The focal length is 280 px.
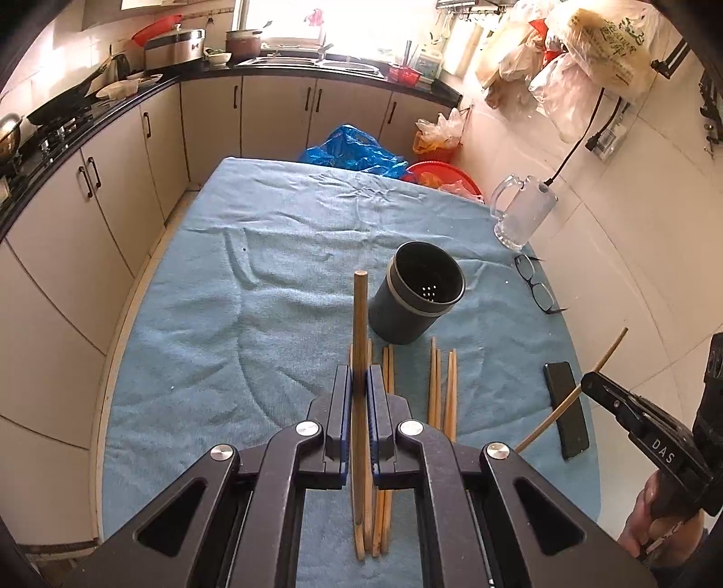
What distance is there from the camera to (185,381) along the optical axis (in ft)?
0.800

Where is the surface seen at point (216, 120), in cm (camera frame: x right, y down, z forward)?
(-74.2, -94.0, 107.7)

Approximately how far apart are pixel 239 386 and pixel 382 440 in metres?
0.234

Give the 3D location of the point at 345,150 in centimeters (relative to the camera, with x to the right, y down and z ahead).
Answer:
(-4.5, -49.1, 81.2)

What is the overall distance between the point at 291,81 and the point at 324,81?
0.514 feet

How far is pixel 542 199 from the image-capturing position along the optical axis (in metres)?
0.422

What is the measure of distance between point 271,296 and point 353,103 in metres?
1.231

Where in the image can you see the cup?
(417,294)

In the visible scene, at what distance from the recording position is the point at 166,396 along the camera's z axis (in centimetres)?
22.7

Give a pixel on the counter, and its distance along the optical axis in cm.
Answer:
(203, 316), 28.9 cm

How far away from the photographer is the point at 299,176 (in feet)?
1.595

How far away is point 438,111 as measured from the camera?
44.52 inches

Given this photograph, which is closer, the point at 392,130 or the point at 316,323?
the point at 316,323

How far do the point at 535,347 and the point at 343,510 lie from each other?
1.221ft

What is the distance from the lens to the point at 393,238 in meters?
0.436

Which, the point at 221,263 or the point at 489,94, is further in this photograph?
the point at 489,94

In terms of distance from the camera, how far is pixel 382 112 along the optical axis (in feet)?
3.757

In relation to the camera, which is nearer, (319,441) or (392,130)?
(319,441)

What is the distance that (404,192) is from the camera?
531mm
